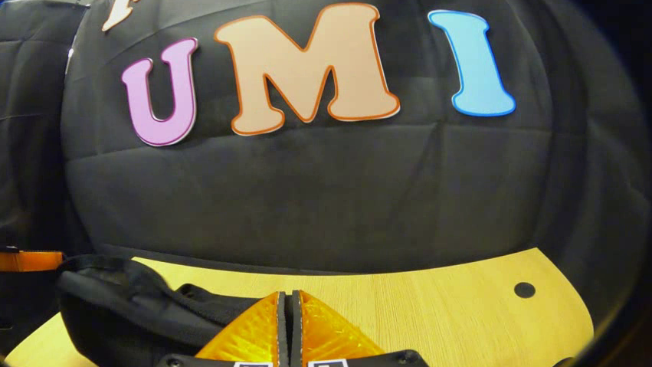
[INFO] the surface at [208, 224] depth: 576 mm.
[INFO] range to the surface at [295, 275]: 501 mm.
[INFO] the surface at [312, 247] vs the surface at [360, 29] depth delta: 125 mm.
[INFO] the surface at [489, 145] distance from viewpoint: 465 mm.
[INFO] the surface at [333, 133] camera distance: 499 mm.
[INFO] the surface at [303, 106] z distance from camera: 488 mm.
